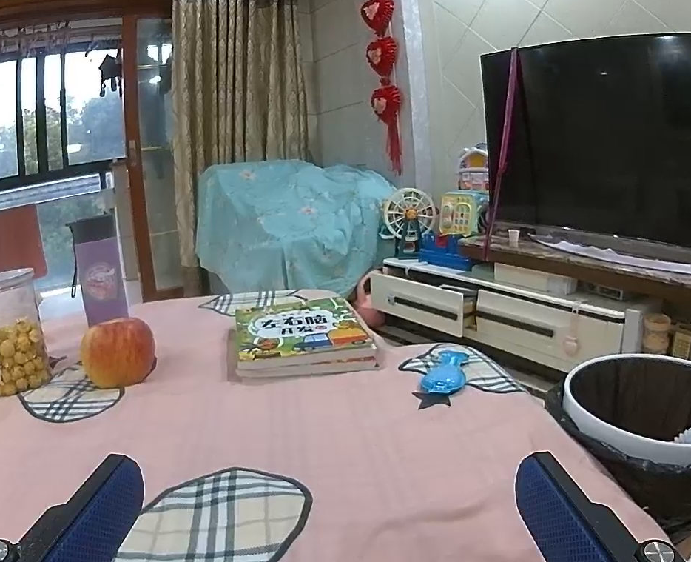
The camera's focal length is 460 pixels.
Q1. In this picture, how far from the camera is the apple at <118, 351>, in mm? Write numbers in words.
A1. Four hundred fifty millimetres.

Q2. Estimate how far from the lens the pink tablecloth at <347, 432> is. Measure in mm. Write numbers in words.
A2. Three hundred seventy-two millimetres.

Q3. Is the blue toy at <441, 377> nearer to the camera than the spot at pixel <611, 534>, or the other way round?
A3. The spot at pixel <611, 534>.

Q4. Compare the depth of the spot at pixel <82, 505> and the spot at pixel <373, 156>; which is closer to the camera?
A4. The spot at pixel <82, 505>.

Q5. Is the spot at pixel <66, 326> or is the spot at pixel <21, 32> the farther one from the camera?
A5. The spot at pixel <21, 32>.

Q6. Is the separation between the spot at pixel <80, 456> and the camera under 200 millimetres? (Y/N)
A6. N.

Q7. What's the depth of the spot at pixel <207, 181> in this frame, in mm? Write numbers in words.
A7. Two thousand four hundred sixty millimetres.

